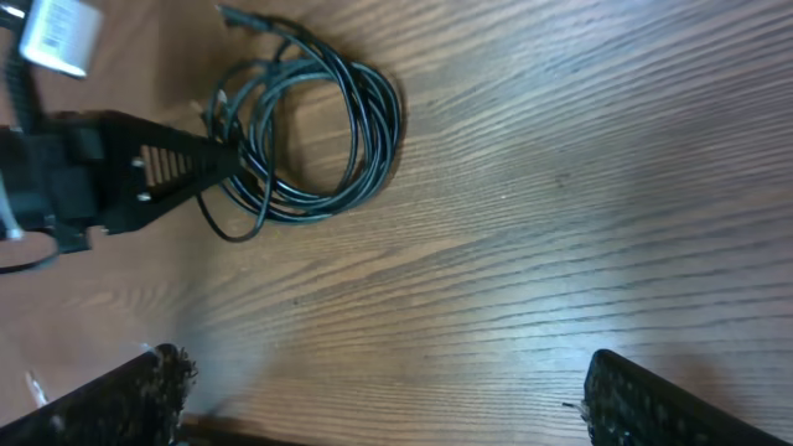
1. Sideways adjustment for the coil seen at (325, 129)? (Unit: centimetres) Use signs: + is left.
5.1
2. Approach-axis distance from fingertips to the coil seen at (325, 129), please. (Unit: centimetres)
22.5
